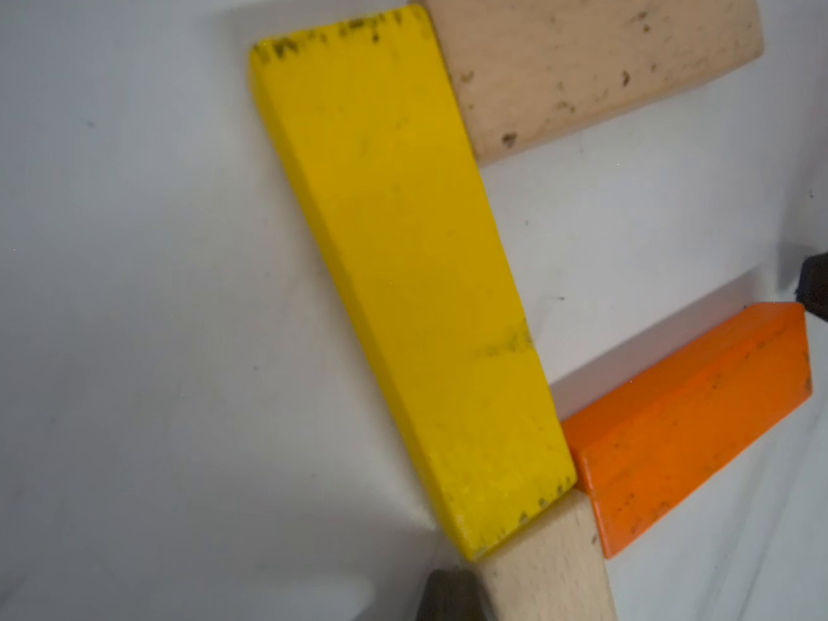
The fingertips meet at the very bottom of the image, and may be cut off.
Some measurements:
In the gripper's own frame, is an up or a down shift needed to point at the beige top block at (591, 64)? up
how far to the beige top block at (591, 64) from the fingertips 10.7 centimetres
